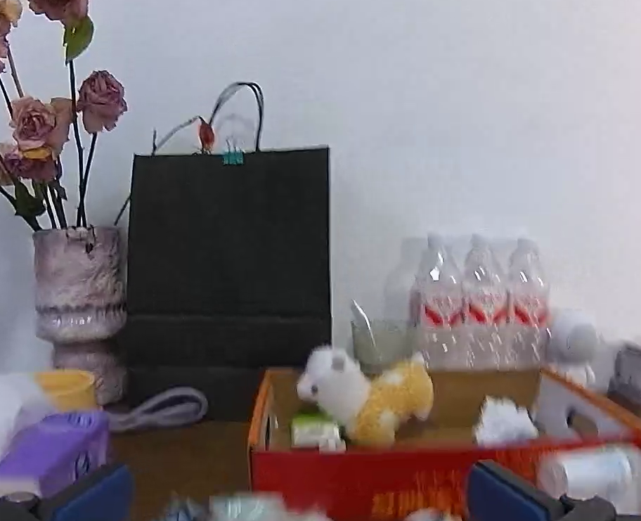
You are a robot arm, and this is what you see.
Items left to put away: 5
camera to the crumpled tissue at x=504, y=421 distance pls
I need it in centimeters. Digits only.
52.7
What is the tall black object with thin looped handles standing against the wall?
A paper bag.
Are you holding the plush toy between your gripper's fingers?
No, the plush toy is in the box, not in my gripper.
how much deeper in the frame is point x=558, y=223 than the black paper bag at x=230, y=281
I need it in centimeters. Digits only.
9.8
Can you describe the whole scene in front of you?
A cluttered table stands against a plain white wall, with a vase of dried roses, a black paper bag and a row of clear plastic bottles at the back. In front is an open red cardboard box holding a white and yellow plush toy and a crumpled white tissue. A purple package, a yellow container and a coiled pale cable are on the left.
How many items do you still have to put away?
I still have 5 items to put away.
